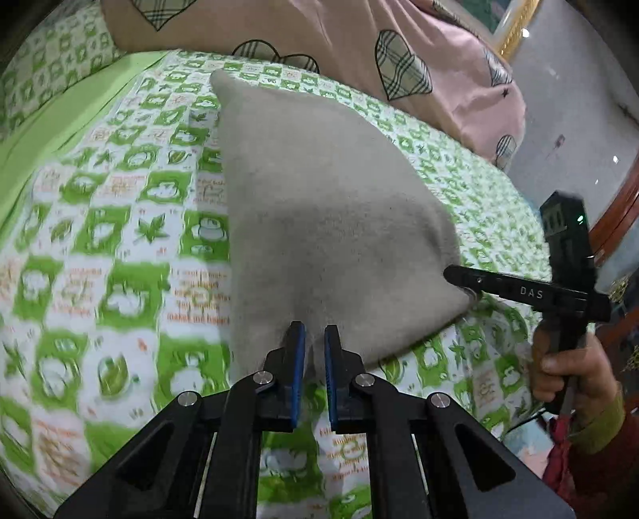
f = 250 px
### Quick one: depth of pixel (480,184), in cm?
Approx. 51.6 cm.

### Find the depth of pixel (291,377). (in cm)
Approx. 8.2 cm.

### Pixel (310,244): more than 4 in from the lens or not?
Yes.

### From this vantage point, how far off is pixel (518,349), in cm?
Approx. 19.5 cm.

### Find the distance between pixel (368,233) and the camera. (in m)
Approx. 0.178 m.

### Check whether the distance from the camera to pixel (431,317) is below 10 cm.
No.

